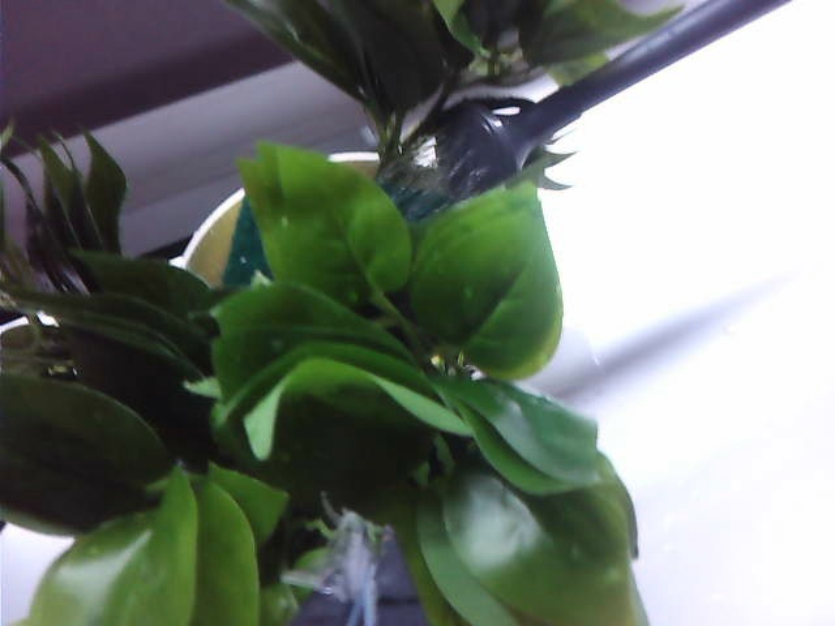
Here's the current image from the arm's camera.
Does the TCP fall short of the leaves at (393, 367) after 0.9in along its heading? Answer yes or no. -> Yes
